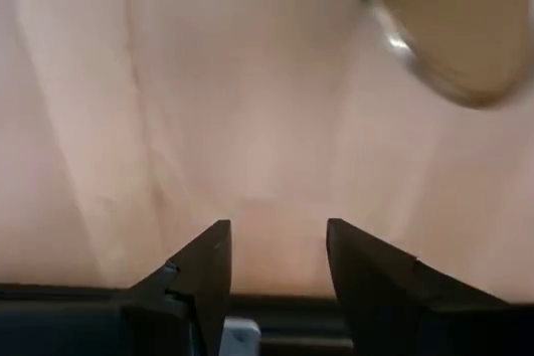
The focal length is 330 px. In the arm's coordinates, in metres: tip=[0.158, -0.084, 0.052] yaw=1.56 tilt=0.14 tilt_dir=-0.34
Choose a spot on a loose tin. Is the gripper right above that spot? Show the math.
Loose tin: at (468, 50)
Spot straight below the gripper: (270, 159)
Gap right in the picture ≈ 0.078 m
Gap up in the picture ≈ 0.052 m
Picture right, in the arm's axes = (cos(yaw), sin(yaw)) = (cos(1.56), sin(1.56)) = (0.011, 1.000)
Picture up, in the arm's axes = (-sin(yaw), cos(yaw)) = (-1.000, 0.011)
Move = gap right × picture right + gap up × picture up = 0.078 × (0.011, 1.000) + 0.052 × (-1.000, 0.011) = (-0.051, 0.079) m
Goal = tip + move = (0.158, -0.084) + (-0.051, 0.079) = (0.107, -0.005) m
Distance to move = √((-0.051)² + 0.079²) = 0.094 m
Lined up (within 0.02 m)? 0.094 ≥ 0.02, so no
